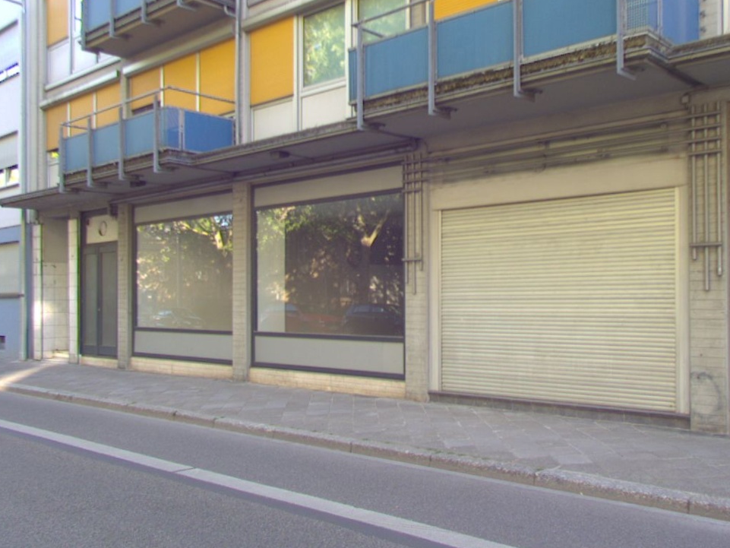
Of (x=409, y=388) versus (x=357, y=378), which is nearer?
(x=409, y=388)

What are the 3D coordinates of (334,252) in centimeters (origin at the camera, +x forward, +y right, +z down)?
(2025, -80, -55)

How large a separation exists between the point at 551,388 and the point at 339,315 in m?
11.6

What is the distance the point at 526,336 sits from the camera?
30.8 ft

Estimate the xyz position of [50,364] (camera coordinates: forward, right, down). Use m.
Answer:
(18.45, -7.52, 2.11)

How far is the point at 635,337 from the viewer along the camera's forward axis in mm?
8419

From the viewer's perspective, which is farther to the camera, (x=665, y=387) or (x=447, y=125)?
(x=447, y=125)

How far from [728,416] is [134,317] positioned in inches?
466

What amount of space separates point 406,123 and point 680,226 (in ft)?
11.5

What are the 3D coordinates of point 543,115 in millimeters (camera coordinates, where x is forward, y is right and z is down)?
(9203, 2181, -1878)

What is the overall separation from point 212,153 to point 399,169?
3.23 meters

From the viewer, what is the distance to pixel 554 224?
362 inches

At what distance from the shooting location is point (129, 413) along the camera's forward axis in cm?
1120

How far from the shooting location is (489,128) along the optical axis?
9.74m

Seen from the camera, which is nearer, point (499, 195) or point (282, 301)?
point (499, 195)

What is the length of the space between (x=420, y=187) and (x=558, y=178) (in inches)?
83.5

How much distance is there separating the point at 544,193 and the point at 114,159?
26.3ft

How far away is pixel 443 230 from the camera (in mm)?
10318

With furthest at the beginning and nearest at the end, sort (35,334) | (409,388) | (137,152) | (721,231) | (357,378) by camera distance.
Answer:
1. (35,334)
2. (137,152)
3. (357,378)
4. (409,388)
5. (721,231)

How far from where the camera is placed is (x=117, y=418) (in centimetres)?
1067

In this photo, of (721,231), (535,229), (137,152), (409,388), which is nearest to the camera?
(721,231)

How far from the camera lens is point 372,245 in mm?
21350

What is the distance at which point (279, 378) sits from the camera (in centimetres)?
1263
